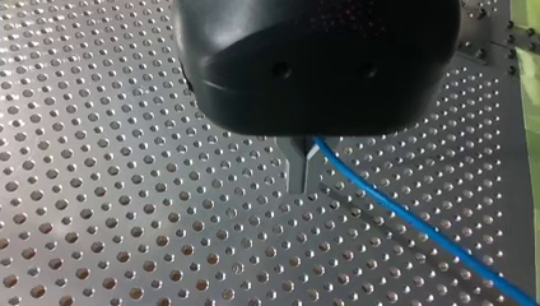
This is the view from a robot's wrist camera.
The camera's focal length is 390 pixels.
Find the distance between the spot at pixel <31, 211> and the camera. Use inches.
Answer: 11.3 in or so.
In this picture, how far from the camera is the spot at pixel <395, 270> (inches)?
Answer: The camera is 12.5 in from the spot at pixel <395, 270>.
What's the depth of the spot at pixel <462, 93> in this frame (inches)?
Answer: Its depth is about 17.2 in.
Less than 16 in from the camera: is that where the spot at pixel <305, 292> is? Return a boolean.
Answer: True
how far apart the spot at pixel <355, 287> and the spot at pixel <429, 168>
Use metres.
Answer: About 0.144 m.
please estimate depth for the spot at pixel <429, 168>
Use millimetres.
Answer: Looks like 373 mm.
